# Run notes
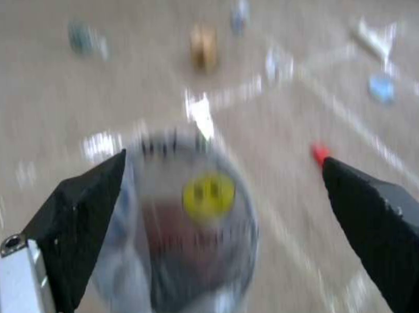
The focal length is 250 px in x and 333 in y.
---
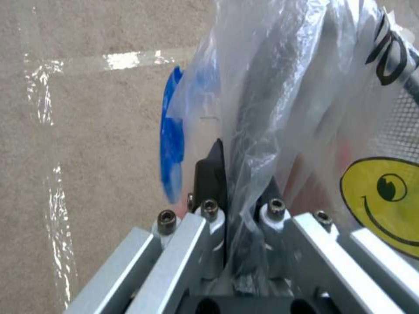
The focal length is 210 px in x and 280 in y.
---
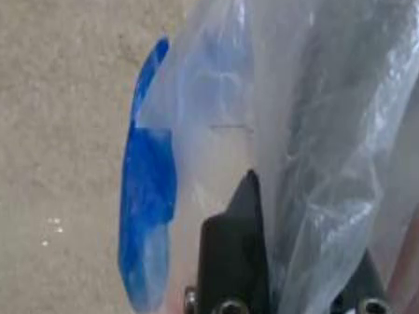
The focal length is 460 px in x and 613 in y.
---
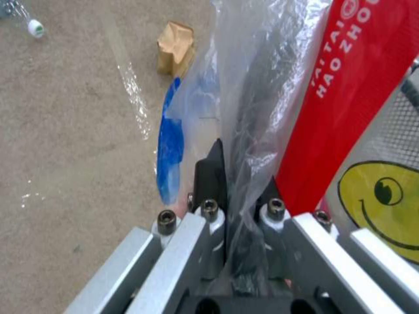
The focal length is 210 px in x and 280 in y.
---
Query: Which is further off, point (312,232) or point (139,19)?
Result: point (139,19)
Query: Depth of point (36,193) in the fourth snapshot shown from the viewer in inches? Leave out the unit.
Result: 17.7
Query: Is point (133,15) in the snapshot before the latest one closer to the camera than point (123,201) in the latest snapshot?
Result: no
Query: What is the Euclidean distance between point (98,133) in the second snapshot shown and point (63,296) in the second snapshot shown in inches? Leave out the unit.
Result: 10.4
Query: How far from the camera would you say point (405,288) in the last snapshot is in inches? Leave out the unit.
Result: 2.4
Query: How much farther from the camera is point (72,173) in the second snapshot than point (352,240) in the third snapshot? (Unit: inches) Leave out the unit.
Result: 14.2
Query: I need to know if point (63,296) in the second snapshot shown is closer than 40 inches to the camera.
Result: yes
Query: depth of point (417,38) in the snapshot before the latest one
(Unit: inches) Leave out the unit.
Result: 4.1
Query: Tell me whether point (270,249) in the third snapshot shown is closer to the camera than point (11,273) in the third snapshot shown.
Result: yes
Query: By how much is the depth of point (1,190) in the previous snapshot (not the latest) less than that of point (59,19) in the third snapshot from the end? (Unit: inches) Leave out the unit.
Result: 3.4
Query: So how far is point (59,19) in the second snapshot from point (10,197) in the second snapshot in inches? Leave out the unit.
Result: 14.8
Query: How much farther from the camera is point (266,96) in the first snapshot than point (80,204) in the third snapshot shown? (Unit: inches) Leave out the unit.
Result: 15.9
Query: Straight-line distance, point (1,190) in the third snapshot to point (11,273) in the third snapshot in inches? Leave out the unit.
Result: 2.8
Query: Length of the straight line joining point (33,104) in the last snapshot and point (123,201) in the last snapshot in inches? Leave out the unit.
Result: 11.1
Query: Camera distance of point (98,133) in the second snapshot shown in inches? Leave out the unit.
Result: 20.1
